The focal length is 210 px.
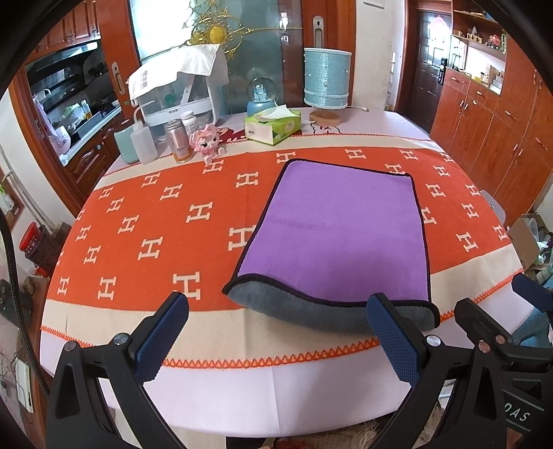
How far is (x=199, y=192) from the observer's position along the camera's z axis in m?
0.416

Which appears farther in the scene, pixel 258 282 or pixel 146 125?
pixel 146 125

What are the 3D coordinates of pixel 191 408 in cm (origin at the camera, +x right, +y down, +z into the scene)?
(-10.4, 21.7, 18.2)

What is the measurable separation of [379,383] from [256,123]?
1.882 ft

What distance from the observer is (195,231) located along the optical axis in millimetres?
353

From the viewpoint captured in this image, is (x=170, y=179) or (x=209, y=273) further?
(x=170, y=179)

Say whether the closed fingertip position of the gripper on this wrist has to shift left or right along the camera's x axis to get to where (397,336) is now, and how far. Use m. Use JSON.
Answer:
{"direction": "right", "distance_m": 0.054}

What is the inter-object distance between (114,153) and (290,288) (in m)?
1.873

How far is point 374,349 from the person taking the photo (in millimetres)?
219

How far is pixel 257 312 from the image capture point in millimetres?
262

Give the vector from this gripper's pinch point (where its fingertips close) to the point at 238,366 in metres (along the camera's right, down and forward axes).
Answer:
(-0.044, 0.126, 0.089)

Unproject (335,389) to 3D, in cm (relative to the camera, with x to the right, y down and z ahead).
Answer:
(7.1, 18.4, 19.4)

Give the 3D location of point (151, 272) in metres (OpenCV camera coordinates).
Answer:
(-0.204, 0.064, 0.305)

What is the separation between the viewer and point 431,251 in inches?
11.61

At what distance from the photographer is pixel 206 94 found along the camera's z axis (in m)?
0.521

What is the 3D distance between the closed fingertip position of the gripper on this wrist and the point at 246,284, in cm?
13.1

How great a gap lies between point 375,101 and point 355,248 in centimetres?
73.6

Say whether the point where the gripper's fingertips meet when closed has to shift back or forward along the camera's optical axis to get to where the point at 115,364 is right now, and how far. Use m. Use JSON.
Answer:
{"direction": "back", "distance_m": 0.081}

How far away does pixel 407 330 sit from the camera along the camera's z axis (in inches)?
2.82

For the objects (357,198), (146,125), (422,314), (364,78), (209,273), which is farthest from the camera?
(364,78)

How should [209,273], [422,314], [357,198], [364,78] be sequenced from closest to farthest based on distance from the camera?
[422,314]
[209,273]
[357,198]
[364,78]

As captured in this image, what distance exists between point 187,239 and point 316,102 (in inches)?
19.68

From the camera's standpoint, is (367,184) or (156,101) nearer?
(367,184)

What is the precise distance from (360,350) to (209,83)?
71.8cm

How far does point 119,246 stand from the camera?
13.49 inches

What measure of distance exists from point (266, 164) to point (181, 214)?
0.705ft

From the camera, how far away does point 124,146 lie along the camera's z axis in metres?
0.487
